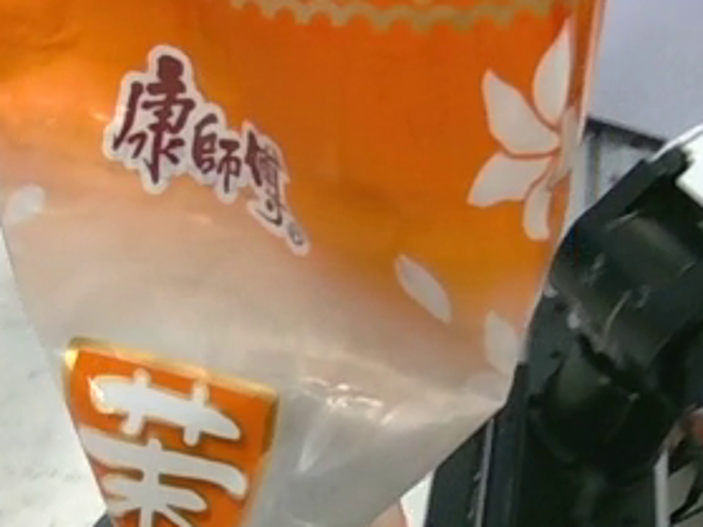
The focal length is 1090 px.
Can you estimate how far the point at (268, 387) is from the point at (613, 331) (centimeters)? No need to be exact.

Roughly 38 centimeters

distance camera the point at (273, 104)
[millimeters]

Roughly 83 millimeters

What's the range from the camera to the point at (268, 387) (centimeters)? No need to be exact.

Roughly 9 centimeters

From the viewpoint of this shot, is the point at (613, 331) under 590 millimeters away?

Yes

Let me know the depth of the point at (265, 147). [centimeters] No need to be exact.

Roughly 8 centimeters

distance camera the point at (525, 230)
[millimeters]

Roughly 87 millimeters

